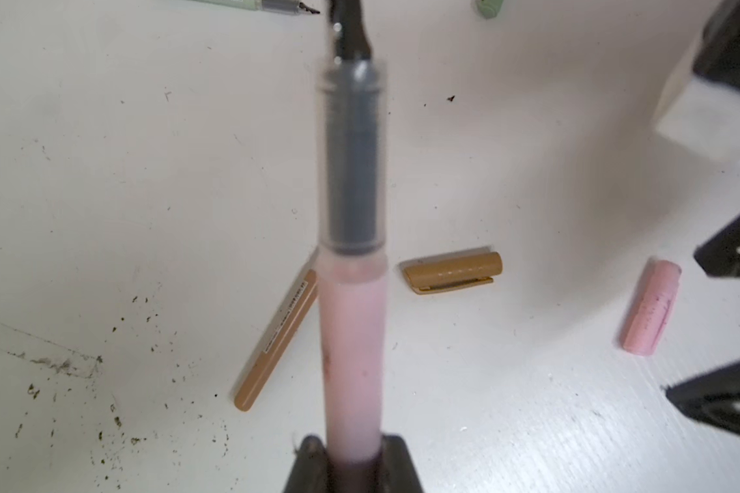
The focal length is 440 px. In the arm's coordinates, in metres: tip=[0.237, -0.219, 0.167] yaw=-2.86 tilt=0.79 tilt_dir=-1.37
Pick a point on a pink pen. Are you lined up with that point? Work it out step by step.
Pink pen: pixel (352, 337)
Where the gripper would land, going straight down: (354, 459)
Error right in the image: about -0.002 m
Error up in the image: about 0.022 m
Image right, in the arm's axes = (cos(yaw), sin(yaw)) = (cos(-2.86), sin(-2.86)) = (-0.961, -0.278)
Image up, in the arm's axes = (-sin(yaw), cos(yaw)) = (0.278, -0.961)
Move = error right * image right + error up * image up = -0.002 * (-0.961, -0.278) + 0.022 * (0.278, -0.961) = (0.008, -0.021) m
New position = tip + move = (0.237, -0.219) + (0.008, -0.021) = (0.245, -0.240) m
Length of the move = sqrt(0.008^2 + (-0.021)^2) = 0.022 m
Lined up (within 0.02 m)? 0.022 >= 0.02, so no
